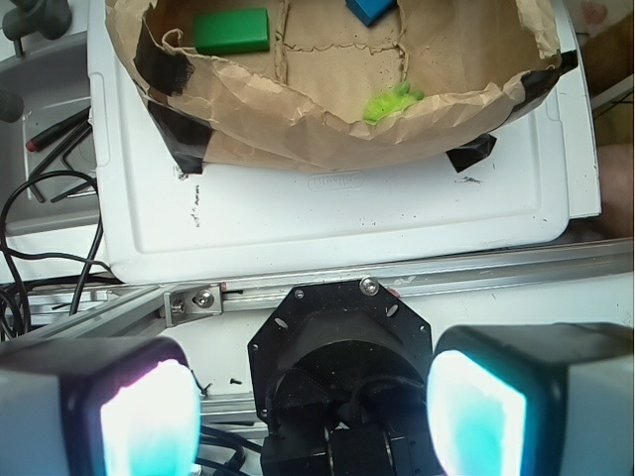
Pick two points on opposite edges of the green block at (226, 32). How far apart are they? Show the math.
True size ≈ 5.9 cm
Edges: (194, 36), (268, 29)
Apparent size = √((268 - 194)² + (36 - 29)²) = 74 px
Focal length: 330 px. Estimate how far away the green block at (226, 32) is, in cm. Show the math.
Distance from the camera = focal length · true size / apparent size = 330 · 5.9 / 74 = 26.3 cm
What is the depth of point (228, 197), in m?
0.28
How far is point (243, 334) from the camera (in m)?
0.29
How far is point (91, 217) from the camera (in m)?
0.30
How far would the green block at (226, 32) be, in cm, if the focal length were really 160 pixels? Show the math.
Distance from the camera = focal length · true size / apparent size = 160 · 5.9 / 74 = 12.8 cm
